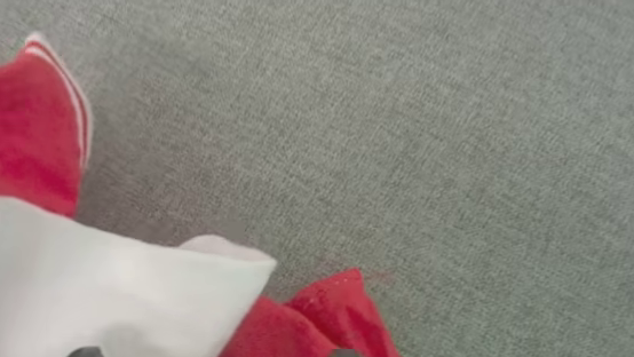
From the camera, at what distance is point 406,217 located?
16.4 cm

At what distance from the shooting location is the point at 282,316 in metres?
0.139

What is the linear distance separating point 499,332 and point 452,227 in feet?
0.100

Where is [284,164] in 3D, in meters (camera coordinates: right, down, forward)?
(-0.010, -0.004, 0.172)

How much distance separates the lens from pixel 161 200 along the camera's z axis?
17.0cm

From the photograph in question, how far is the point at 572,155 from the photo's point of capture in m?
0.171

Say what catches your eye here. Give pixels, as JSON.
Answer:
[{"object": "white panel", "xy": [25, 336]}]

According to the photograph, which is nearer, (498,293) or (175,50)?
(498,293)

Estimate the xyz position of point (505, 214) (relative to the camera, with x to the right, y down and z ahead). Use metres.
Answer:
(0.049, 0.010, 0.164)

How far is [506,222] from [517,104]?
0.115 ft

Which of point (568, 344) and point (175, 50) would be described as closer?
point (568, 344)

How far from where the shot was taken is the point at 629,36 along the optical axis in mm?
186

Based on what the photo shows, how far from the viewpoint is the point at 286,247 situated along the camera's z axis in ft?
0.530

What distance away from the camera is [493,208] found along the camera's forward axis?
0.164m

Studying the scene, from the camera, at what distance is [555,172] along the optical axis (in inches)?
6.64

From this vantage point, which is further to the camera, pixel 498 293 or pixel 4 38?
pixel 4 38

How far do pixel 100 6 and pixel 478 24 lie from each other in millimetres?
121
